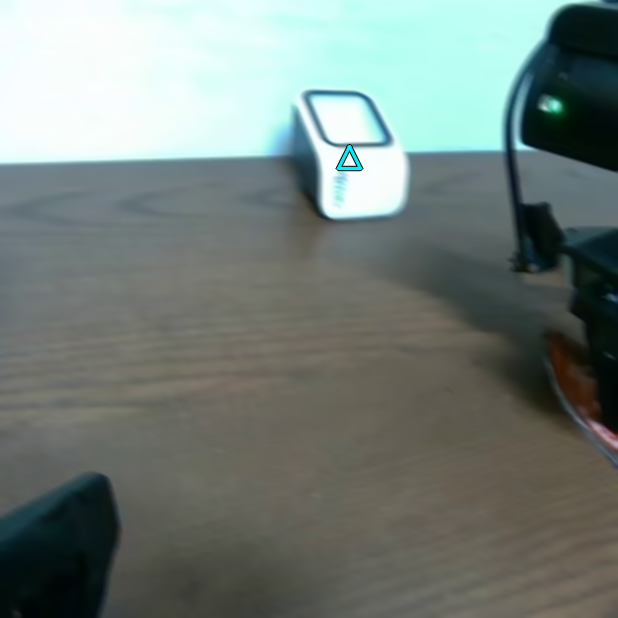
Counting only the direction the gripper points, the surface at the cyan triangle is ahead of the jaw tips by 435 mm.
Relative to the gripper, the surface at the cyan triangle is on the left.
